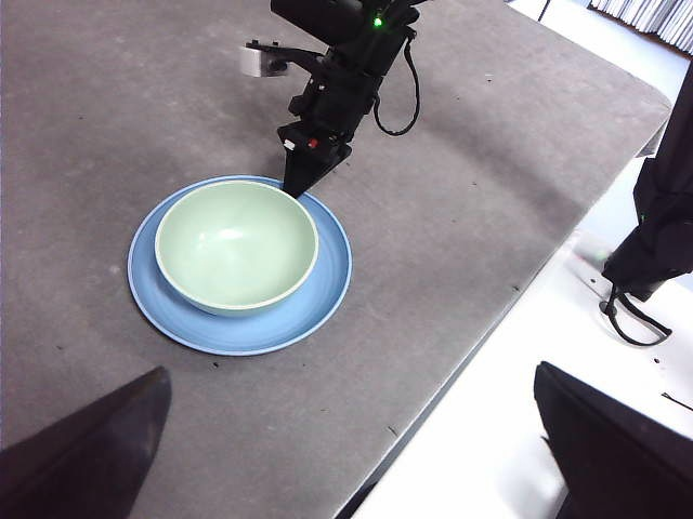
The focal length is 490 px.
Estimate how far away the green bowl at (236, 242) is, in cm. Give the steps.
True span ≈ 14.6 cm
Edges: (161, 271), (312, 221)
Apparent span = sqrt((312 - 161)^2 + (271 - 221)^2) = 159 px
Distance from the camera = focal length * true span / apparent span = 490 * 14.6 / 159 = 45.0 cm
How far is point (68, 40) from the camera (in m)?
0.66
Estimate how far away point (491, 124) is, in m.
0.72
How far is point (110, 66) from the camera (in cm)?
64.2
